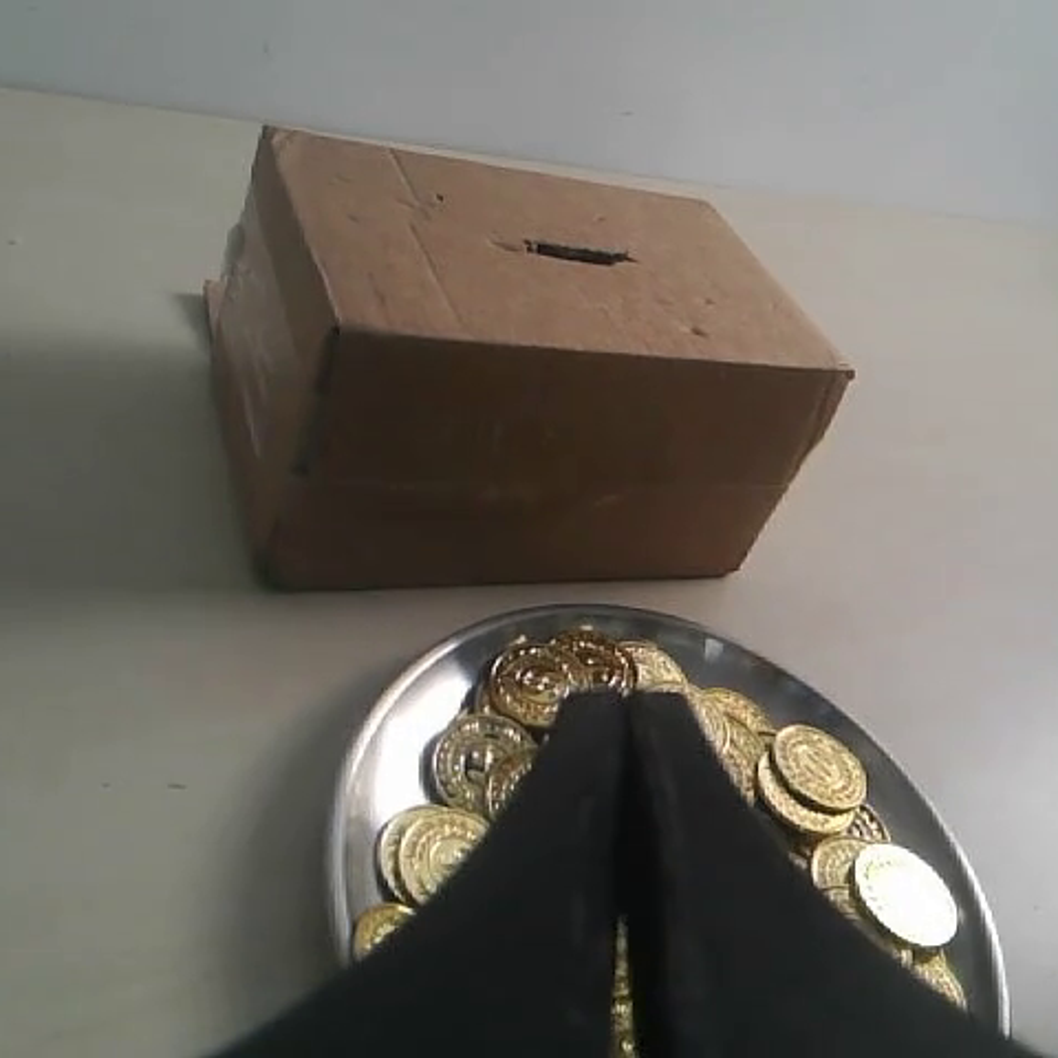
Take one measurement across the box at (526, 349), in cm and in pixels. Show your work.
Actual size ≈ 16.7 cm
Opposite edges: (487, 582), (556, 178)
Size in pixels = √((556 - 487)² + (582 - 178)²) = 410 px
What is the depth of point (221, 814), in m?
0.295
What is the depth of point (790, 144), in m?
0.860
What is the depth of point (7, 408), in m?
0.389
